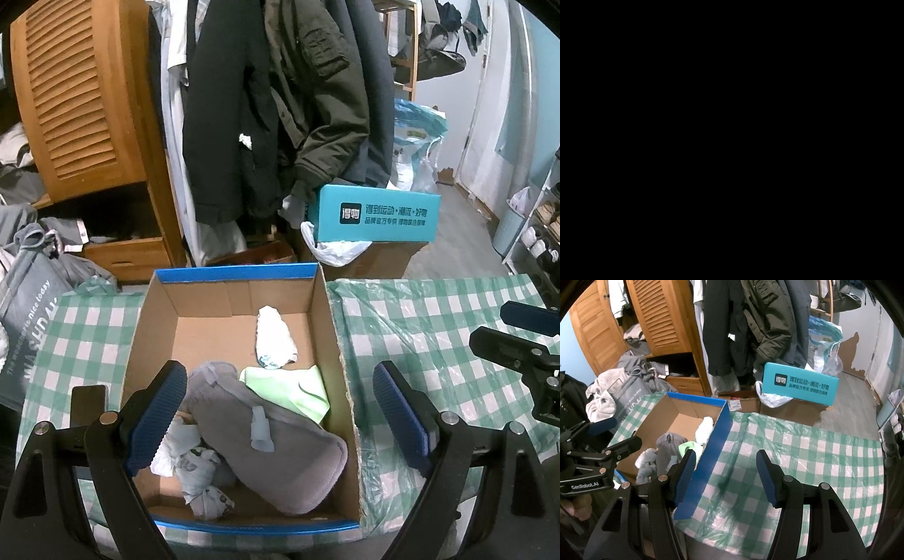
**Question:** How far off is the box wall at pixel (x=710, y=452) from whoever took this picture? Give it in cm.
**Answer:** 29.8

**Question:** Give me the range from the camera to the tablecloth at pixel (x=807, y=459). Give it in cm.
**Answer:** 31.9

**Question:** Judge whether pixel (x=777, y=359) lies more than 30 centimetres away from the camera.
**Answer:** yep

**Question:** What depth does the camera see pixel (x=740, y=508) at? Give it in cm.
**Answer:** 26.6

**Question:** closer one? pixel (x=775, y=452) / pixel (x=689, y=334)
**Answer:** pixel (x=775, y=452)

